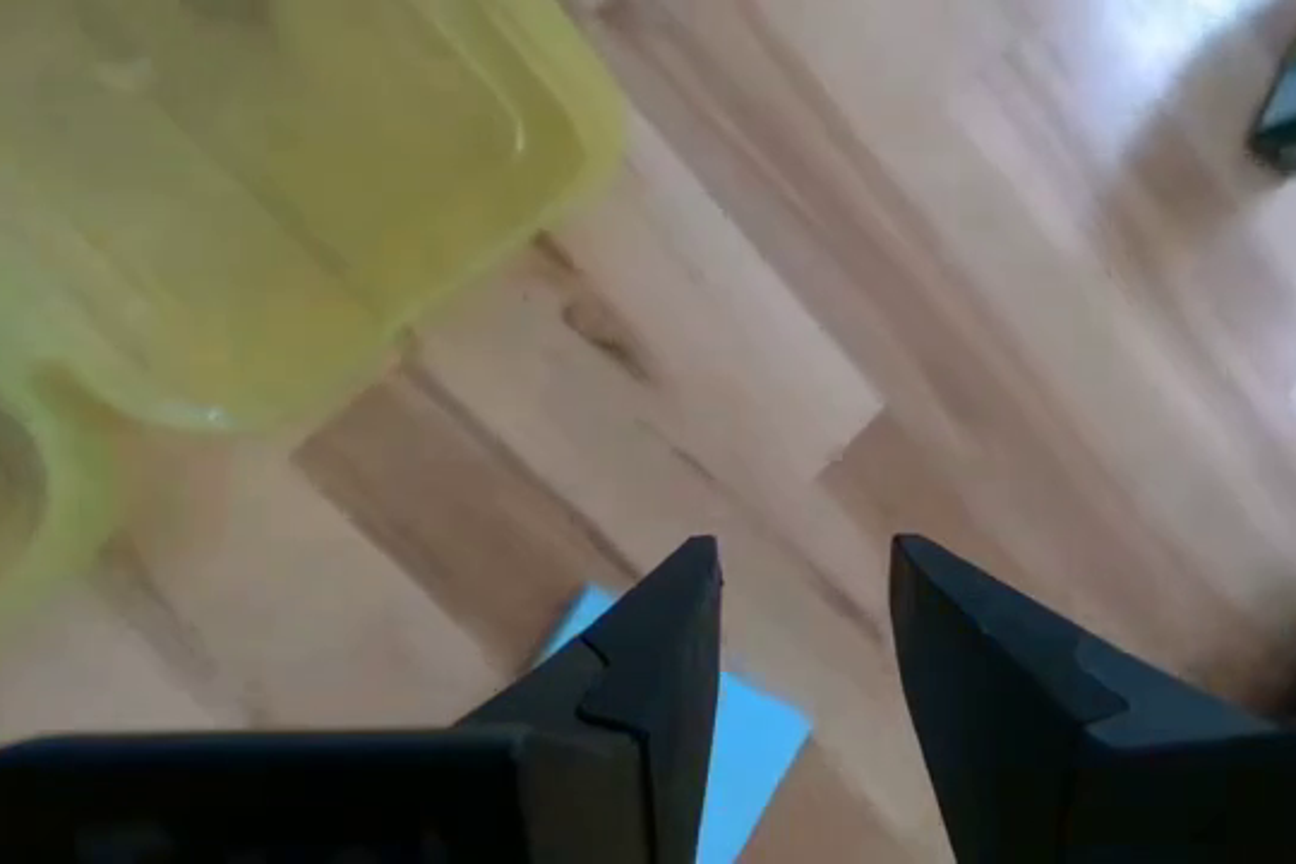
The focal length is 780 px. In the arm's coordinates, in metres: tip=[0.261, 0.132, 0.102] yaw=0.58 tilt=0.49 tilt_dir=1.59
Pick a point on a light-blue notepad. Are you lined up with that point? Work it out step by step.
Light-blue notepad: at (740, 718)
Where the gripper would land: (671, 519)
Offset right in the image ~ 0.019 m
Offset up in the image ~ -0.057 m
Image right, in the arm's axes = (cos(yaw), sin(yaw)) = (cos(0.58), sin(0.58)) = (0.836, 0.548)
Image up, in the arm's axes = (-sin(yaw), cos(yaw)) = (-0.548, 0.836)
Move = offset right * image right + offset up * image up = 0.019 * (0.836, 0.548) + (-0.057) * (-0.548, 0.836) = (0.047, -0.037) m
Target = tip + move = (0.261, 0.132) + (0.047, -0.037) = (0.308, 0.095) m
Length of the move = sqrt(0.047**2 + (-0.037)**2) = 0.060 m
Lined up (within 0.02 m)? 0.060 >= 0.02, so no
